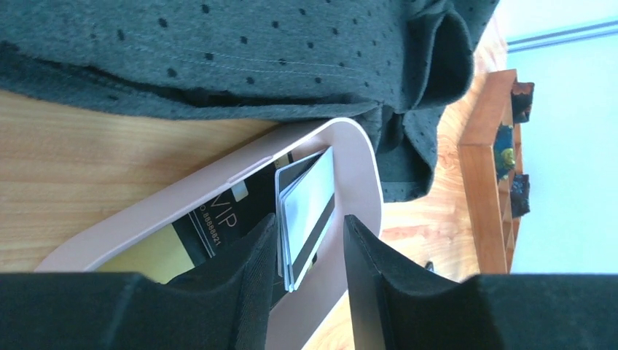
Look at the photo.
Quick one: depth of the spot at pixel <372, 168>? Roughly 19.7 cm from the viewpoint.
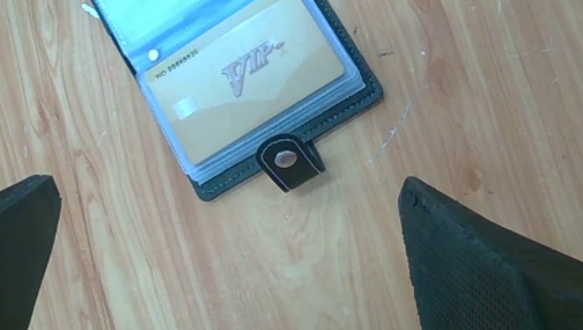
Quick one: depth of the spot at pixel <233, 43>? Roughly 27.6 cm from the viewpoint.
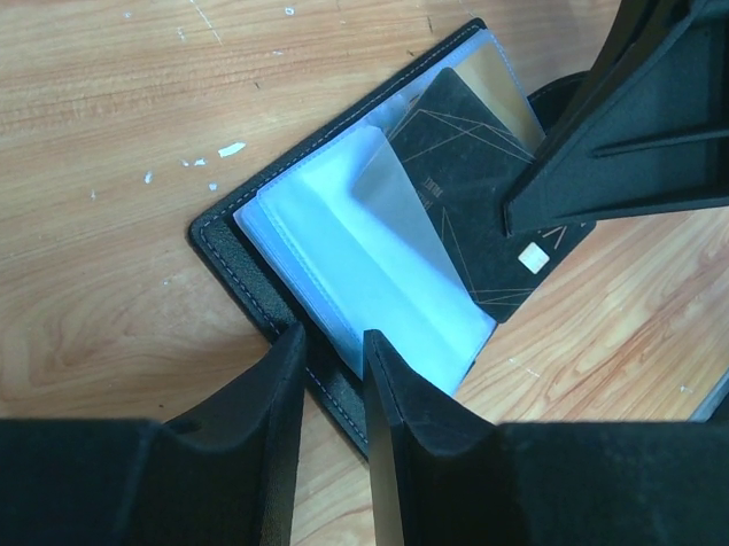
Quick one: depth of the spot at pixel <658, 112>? Roughly 17.0 cm from the viewpoint.
